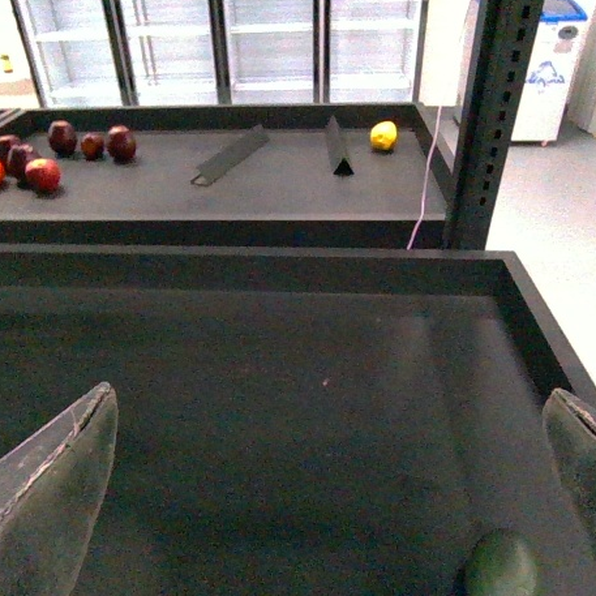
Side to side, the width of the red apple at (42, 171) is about 7.4cm.
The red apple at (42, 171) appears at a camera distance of 119.3cm.
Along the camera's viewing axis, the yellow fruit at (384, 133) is 135.9cm out.
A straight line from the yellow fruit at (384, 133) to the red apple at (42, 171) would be 84.7cm long.
